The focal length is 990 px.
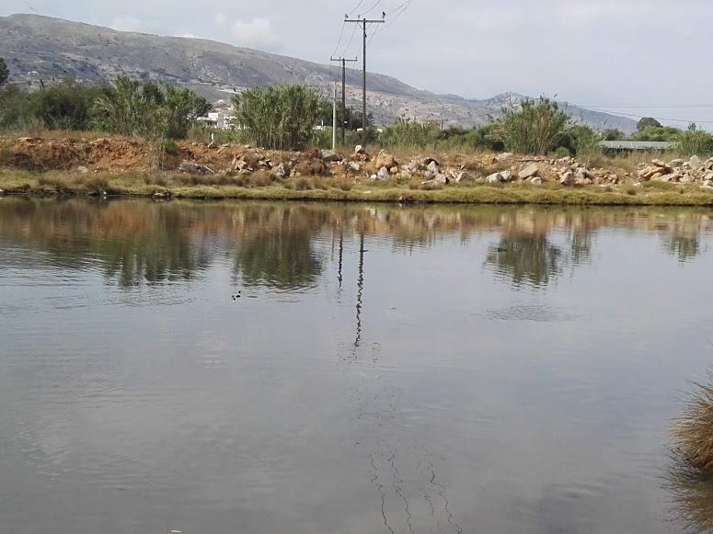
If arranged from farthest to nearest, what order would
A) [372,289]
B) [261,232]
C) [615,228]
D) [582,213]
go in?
1. [582,213]
2. [615,228]
3. [261,232]
4. [372,289]

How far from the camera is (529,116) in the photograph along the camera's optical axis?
6818 centimetres

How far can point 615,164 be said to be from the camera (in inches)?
2514

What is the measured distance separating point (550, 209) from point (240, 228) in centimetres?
2005

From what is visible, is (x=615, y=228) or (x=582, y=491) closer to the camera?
(x=582, y=491)

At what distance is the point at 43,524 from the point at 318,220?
3011 cm

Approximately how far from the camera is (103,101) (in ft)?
195

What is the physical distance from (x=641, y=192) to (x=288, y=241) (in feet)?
100

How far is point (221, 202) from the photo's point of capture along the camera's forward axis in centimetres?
4322

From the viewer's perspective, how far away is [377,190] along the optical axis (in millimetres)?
49968

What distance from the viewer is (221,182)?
49.2 metres

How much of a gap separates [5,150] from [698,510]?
4966 centimetres

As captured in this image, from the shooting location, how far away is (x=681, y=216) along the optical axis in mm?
46214

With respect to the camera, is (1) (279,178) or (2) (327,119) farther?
(2) (327,119)

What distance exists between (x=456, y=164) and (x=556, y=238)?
25.1 meters

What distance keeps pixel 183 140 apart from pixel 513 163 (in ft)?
64.4

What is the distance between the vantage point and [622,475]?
914cm

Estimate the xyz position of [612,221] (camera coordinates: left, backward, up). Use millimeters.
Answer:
(-10757, -41408, 1879)

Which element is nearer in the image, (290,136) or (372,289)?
(372,289)

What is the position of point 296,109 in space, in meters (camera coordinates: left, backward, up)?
(3.56, -61.08, 9.41)

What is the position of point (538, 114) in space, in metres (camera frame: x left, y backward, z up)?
(-12.42, -67.98, 10.30)

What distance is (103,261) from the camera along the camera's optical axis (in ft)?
76.8

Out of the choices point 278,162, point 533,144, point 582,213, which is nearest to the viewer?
point 582,213
